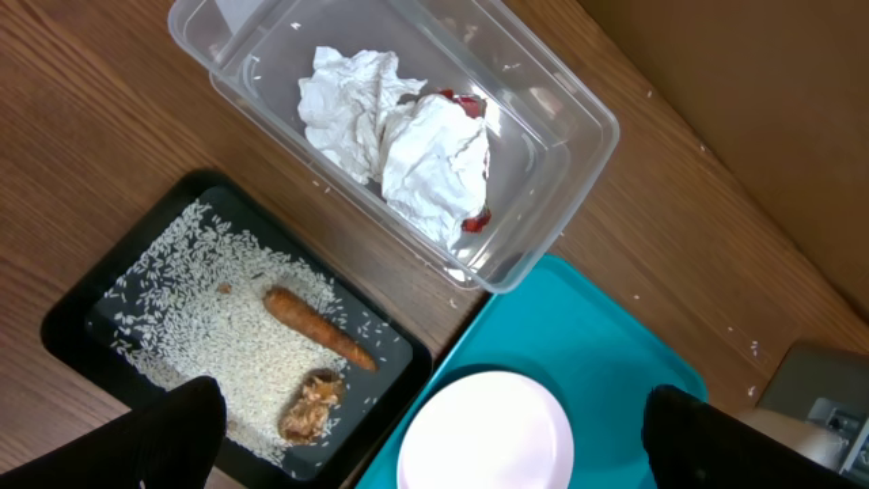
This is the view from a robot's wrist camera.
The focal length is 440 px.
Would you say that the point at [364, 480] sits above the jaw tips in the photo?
no
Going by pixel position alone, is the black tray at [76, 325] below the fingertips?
no
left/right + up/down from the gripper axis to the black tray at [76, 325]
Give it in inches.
left: 11.8 in, down: 5.7 in
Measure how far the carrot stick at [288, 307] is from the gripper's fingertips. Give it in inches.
around 12.5 in
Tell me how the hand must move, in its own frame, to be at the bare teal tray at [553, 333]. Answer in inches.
right: 4.9 in, down: 8.7 in, forward: 12.4 in
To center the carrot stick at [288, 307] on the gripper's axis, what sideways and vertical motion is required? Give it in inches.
left: 5.1 in, down: 5.7 in
